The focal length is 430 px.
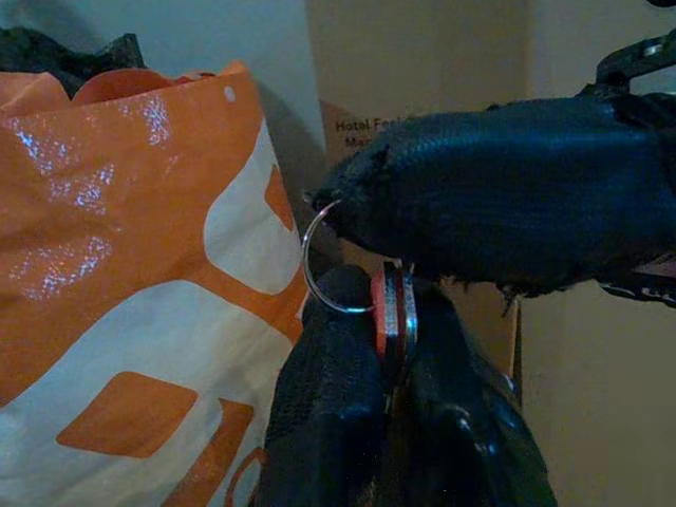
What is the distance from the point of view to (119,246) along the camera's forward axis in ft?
0.851

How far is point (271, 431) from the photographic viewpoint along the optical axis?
60 mm

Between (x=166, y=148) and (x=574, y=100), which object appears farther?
(x=166, y=148)

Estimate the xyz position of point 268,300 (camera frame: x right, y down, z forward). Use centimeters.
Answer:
(-6.7, 3.3, 37.7)

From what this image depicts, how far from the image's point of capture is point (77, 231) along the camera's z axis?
24.3 centimetres

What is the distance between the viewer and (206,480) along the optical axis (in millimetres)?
322

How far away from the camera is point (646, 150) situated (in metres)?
0.065

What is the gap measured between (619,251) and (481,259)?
0.084ft

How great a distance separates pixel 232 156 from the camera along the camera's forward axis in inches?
12.93

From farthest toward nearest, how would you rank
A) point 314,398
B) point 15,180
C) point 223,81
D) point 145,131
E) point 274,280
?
point 274,280
point 223,81
point 145,131
point 15,180
point 314,398

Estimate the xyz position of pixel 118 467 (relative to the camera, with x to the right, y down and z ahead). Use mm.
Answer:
(-146, 132, 273)

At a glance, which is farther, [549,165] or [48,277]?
[48,277]

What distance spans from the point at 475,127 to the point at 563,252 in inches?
1.01

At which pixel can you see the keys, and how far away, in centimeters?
(393, 318), 6.9 centimeters

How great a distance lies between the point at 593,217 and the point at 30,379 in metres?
0.284

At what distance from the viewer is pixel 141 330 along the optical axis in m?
0.273

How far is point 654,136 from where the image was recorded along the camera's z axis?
0.065 m

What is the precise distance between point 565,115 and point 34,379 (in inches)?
11.22
